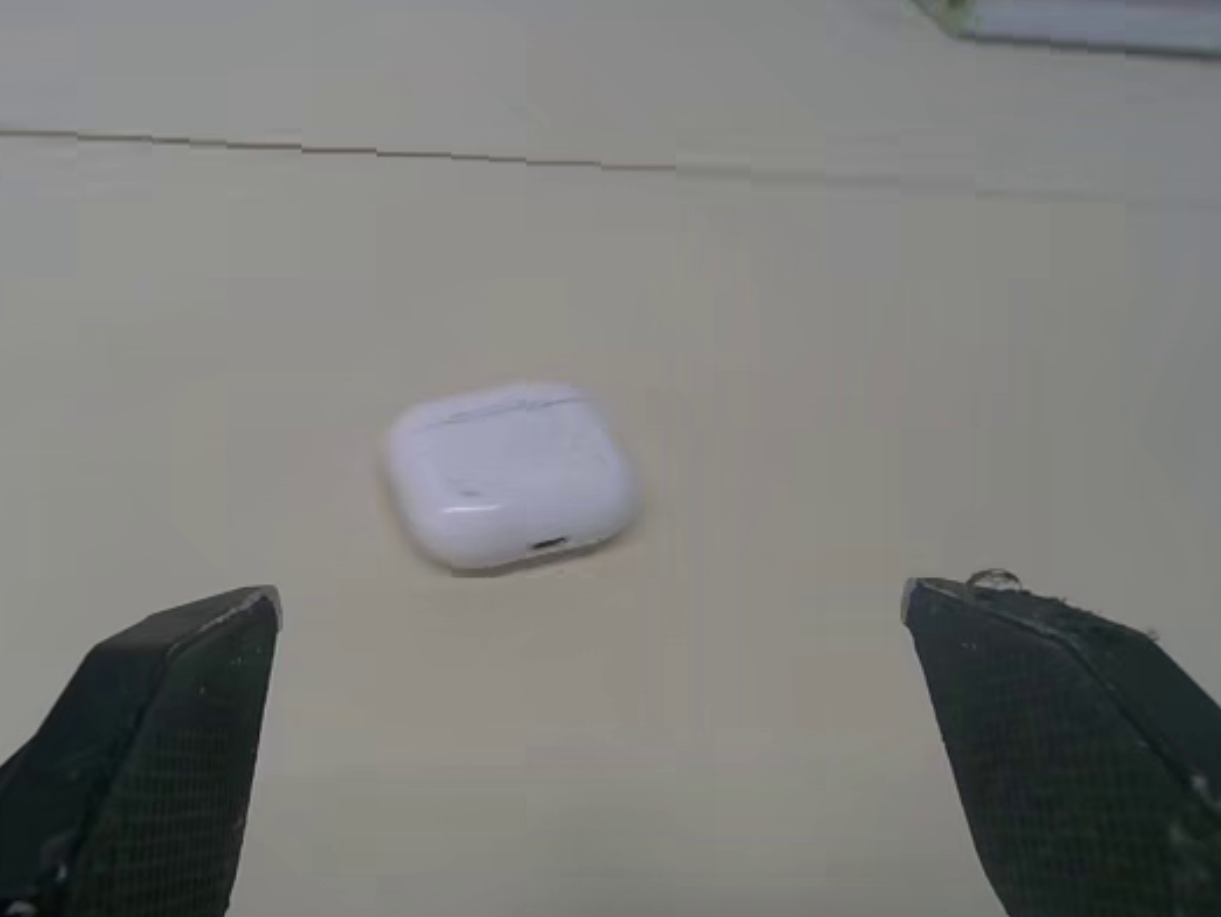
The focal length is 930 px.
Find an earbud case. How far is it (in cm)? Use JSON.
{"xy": [508, 476], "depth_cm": 20.8}
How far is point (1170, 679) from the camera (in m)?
0.068
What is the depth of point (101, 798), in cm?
6.1
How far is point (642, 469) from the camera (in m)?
0.226
